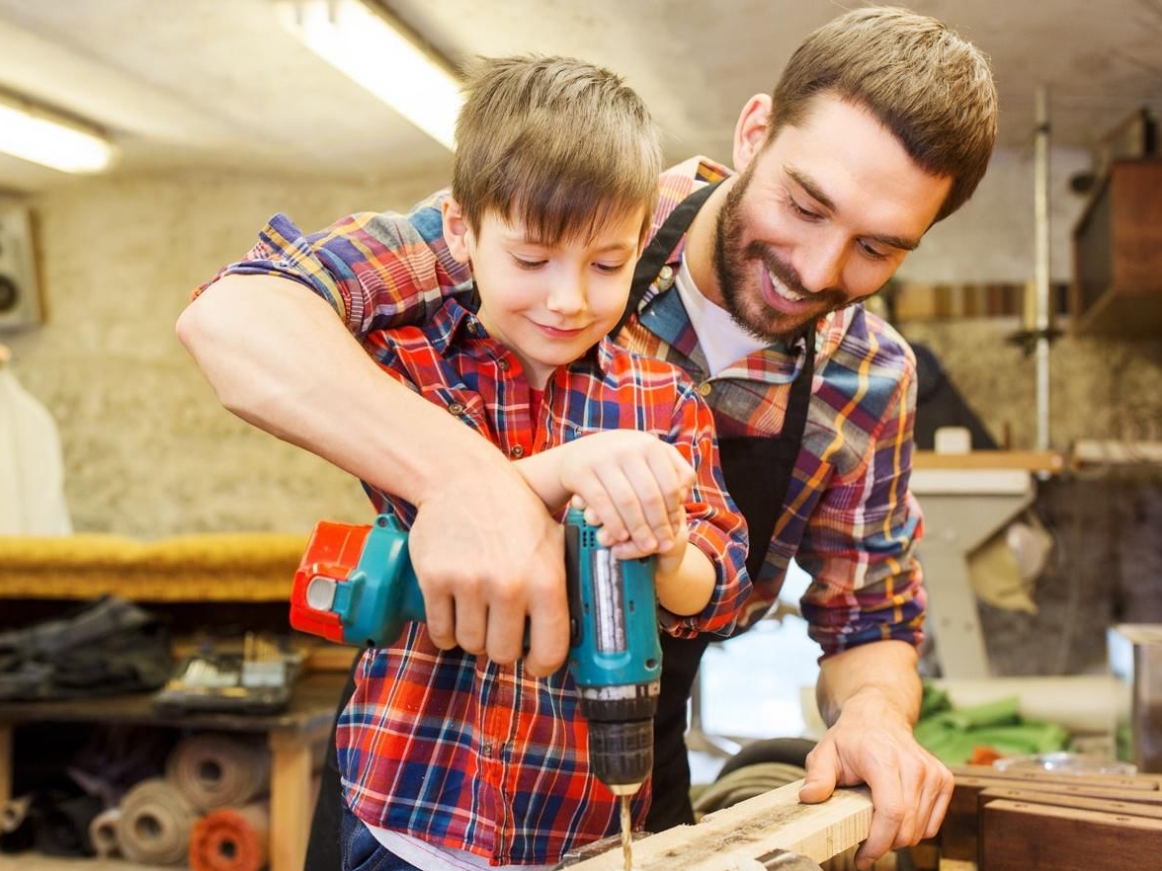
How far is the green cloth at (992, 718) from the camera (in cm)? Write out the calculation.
Opposite edges: (919, 720), (1068, 745)
Real size: about 38.4 cm
Size in the image = sqrt((1068 - 919)^2 + (745 - 720)^2) = 151 px
Focal length: about 1130 px
Depth = focal length * real size / size in the image = 1130 * 38.4 / 151 = 287.4 cm
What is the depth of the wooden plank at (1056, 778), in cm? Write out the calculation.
Opposite edges: (952, 774), (1158, 782)
Real size: about 29.3 cm
Size in the image = sqrt((1158 - 952)^2 + (782 - 774)^2) = 206 px
Depth = focal length * real size / size in the image = 1130 * 29.3 / 206 = 160.7 cm
